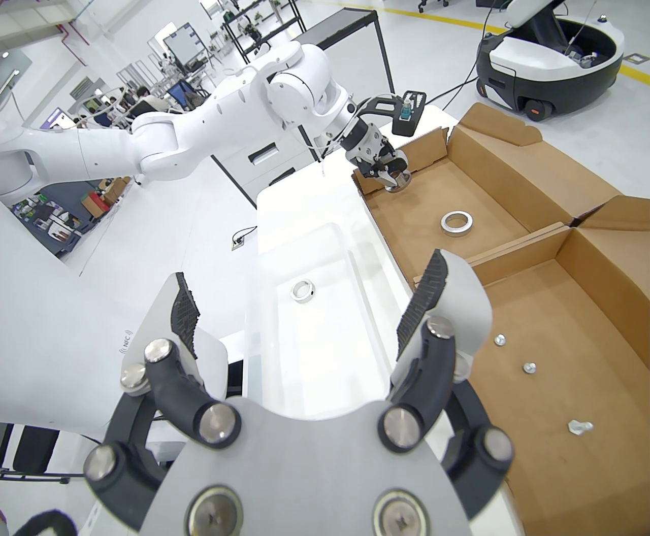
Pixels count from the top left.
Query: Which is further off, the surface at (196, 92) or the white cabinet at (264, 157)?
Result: the surface at (196, 92)
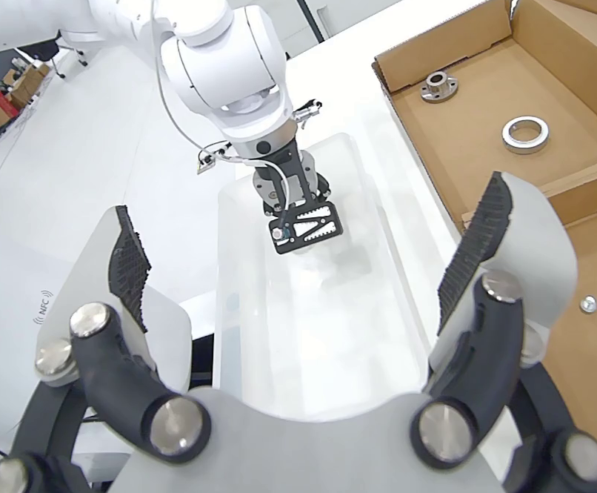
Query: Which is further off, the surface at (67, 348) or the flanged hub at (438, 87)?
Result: the flanged hub at (438, 87)
